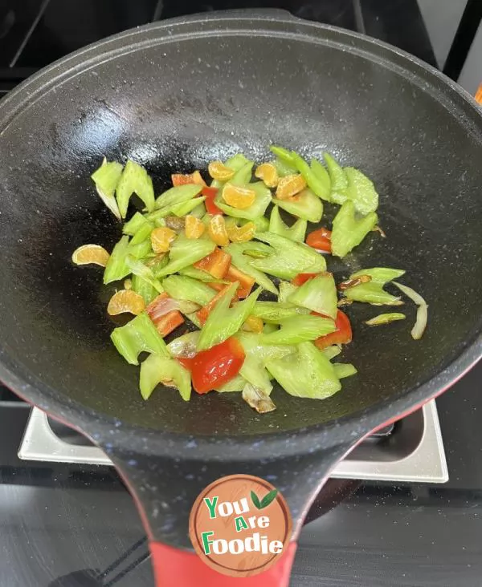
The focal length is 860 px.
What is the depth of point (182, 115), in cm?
61.9
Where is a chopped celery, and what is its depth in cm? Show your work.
Pixel: (306, 373)
Edges: (267, 361), (341, 385)
Size in pixels = sqrt((341 - 267)^2 + (385 - 361)^2) = 78 px
True size ≈ 4.5 cm
Distance = focal length * true size / size in pixels = 860 * 4.5 / 78 = 49.6 cm
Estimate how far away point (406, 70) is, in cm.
56.8
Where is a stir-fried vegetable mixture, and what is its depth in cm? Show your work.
Pixel: (241, 276)
Edges: (72, 259), (422, 297)
Size in pixels = sqrt((422 - 72)^2 + (297 - 259)^2) = 352 px
True size ≈ 22.6 cm
Distance = focal length * true size / size in pixels = 860 * 22.6 / 352 = 55.2 cm
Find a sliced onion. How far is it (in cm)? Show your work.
Pixel: (419, 309)
Edges: (406, 285), (421, 337)
Size in pixels = sqrt((421 - 406)^2 + (337 - 285)^2) = 54 px
True size ≈ 3.2 cm
Distance = focal length * true size / size in pixels = 860 * 3.2 / 54 = 51.0 cm
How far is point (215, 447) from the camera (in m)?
0.409
